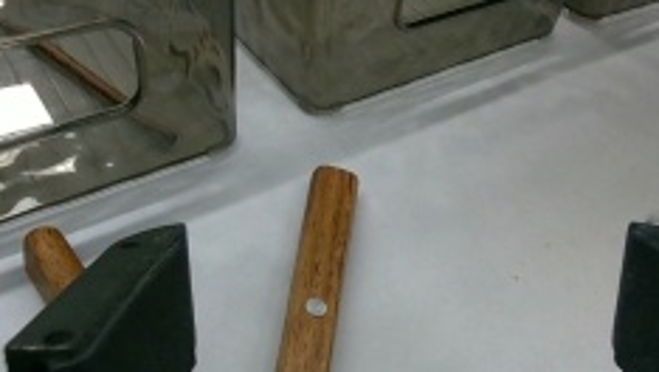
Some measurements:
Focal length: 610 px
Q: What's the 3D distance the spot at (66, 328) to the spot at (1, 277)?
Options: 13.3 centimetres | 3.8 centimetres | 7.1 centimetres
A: 13.3 centimetres
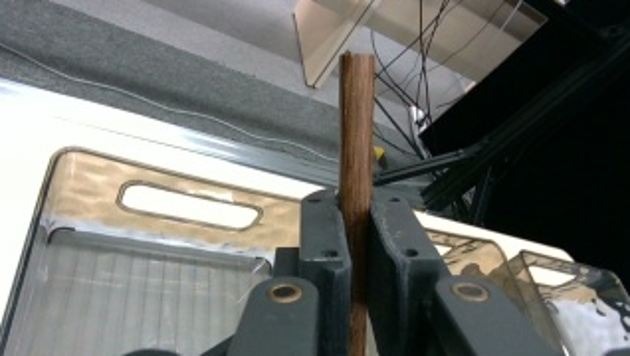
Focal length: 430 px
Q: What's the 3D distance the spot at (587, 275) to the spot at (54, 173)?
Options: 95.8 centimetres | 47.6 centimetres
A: 47.6 centimetres
